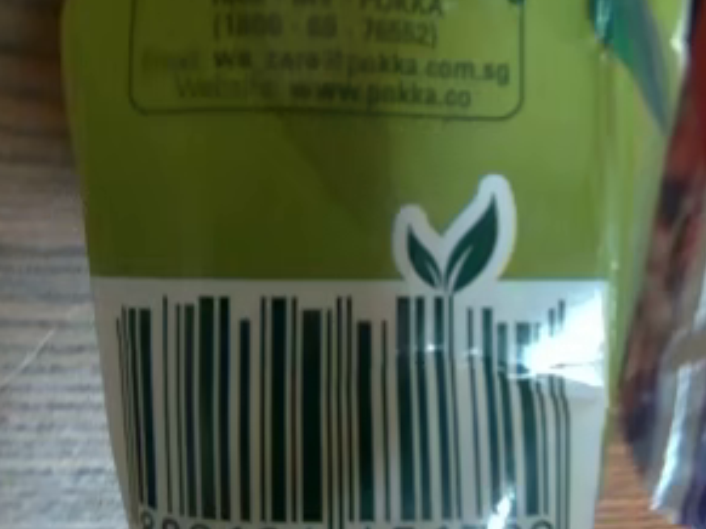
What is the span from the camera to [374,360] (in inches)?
2.53

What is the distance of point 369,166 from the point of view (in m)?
0.068

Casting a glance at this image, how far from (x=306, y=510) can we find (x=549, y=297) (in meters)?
0.029

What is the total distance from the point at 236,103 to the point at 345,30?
0.038ft

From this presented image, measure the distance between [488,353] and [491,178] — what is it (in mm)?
15

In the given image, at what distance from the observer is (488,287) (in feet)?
0.227

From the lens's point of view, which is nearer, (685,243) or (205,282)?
(205,282)

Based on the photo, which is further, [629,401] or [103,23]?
[629,401]

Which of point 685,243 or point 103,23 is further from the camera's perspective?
point 685,243

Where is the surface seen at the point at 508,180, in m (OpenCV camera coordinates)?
(0.014, -0.007, 0.071)

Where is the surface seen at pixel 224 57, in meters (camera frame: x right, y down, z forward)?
(-0.012, -0.019, 0.072)

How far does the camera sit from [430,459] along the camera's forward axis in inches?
2.51

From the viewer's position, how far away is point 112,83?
0.078 metres

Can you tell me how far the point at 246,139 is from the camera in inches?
2.75

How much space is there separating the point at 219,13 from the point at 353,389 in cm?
3.7

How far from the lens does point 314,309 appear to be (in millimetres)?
65

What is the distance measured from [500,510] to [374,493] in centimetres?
1.1

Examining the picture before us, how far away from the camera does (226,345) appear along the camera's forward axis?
0.214 feet

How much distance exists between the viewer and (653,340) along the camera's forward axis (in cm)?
11.4

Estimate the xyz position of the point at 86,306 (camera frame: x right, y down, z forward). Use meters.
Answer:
(-0.044, 0.007, 0.127)
